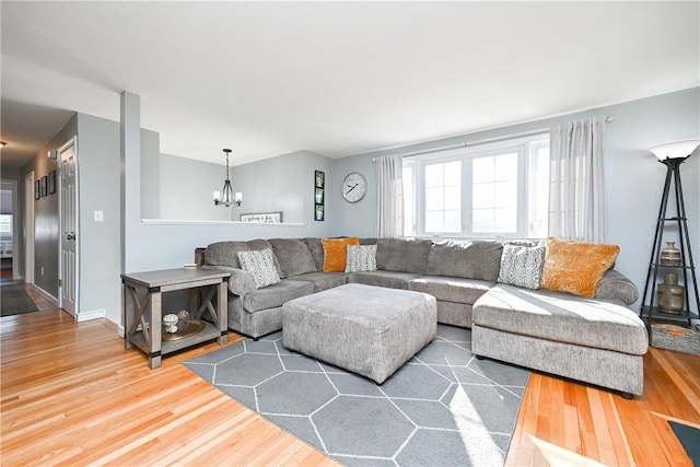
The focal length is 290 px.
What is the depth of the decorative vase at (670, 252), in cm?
250.4
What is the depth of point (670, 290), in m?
2.525
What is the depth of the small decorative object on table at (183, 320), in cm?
255.1
